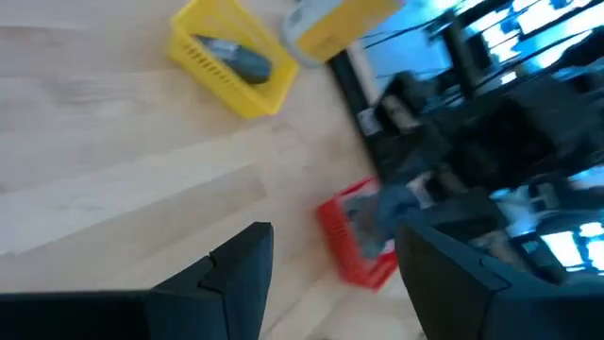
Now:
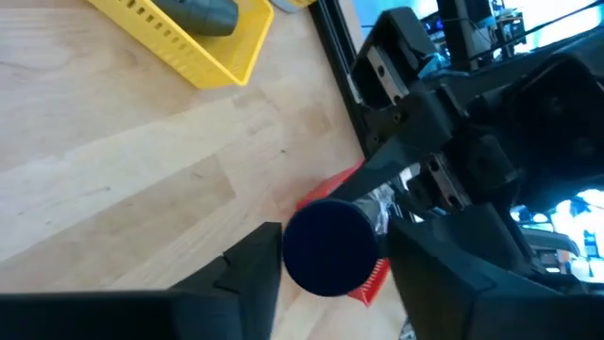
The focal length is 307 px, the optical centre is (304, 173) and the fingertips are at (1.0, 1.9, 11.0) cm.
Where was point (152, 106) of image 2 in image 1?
[210, 129]
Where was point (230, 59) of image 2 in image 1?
[265, 98]
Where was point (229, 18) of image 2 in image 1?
[265, 71]
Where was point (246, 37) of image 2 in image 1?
[277, 83]
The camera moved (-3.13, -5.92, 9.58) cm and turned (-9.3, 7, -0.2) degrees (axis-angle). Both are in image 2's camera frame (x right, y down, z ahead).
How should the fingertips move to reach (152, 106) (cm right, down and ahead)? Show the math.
In image 1: (210, 129)
Lens distortion: small
Corrected for the turn = (210, 129) rotated by (9.3, -7, 0.2) degrees = (163, 72)
Disparity in y = 72 − 106 = -34 px
Pixels from centre = 72 − 173 = -101 px
Depth = (focal length × move down − pixels from centre × move ahead) / disparity = (307 × (-5.92) − (-101) × 9.58) / (-34) = (-1817.44 − (-967.58)) / (-34) = -849.86 / (-34) = 25.0 cm
Right of the camera ≈ -12.5 cm
Down from the camera ≈ -5.5 cm
From the fingertips = (right, down, depth) − fingertips = (-12.5, -5.5, 25.0) − (1.0, 1.9, 11.0) = (-13.5, -7.4, 14.0) cm
Would the fingertips close on that exact spot? no
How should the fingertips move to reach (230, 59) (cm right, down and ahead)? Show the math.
In image 1: (265, 98)
Lens distortion: small
Corrected for the turn = (265, 98) rotated by (9.3, -7, 0.2) degrees = (223, 40)
Disparity in y = 40 − 59 = -19 px
Pixels from centre = 40 − 173 = -133 px
Depth = (focal length × move down − pixels from centre × move ahead) / disparity = (307 × (-5.92) − (-133) × 9.58) / (-19) = (-1817.44 − (-1274.14)) / (-19) = -543.3 / (-19) = 28.6 cm
Right of the camera = (x − centre x) × depth / focal length = (230 − 304) × 28.6 / 307 = -6.9 cm
Down from the camera = (y − centre y) × depth / focal length = (59 − 173) × 28.6 / 307 = -10.6 cm
From the fingertips = (right, down, depth) − fingertips = (-6.9, -10.6, 28.6) − (1.0, 1.9, 11.0) = (-7.9, -12.5, 17.6) cm
Would the fingertips close on that exact spot? no
